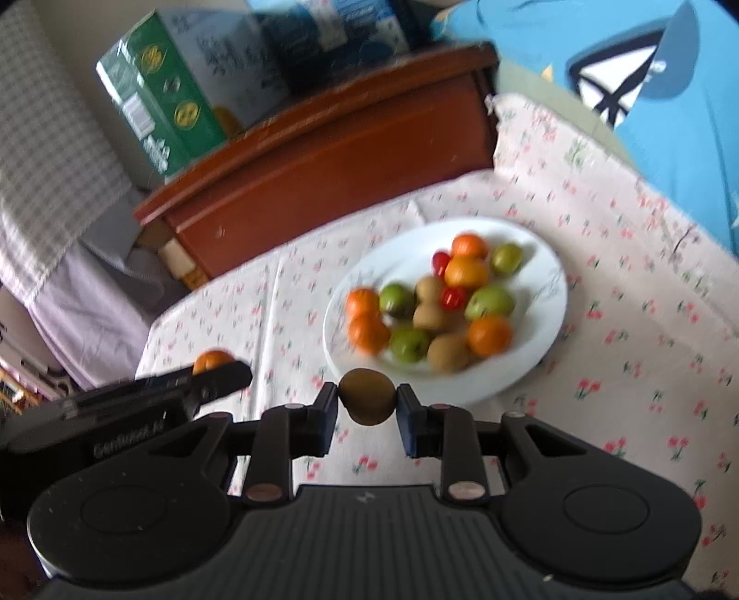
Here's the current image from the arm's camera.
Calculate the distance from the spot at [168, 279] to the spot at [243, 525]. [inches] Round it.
Around 27 inches.
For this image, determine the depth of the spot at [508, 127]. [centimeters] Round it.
Around 32 centimeters.
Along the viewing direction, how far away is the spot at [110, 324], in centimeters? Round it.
Around 55 centimeters.
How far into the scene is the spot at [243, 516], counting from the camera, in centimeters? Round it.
Around 5 centimeters.
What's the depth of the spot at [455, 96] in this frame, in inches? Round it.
Around 13 inches.
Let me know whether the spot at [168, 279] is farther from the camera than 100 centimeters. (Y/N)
N.
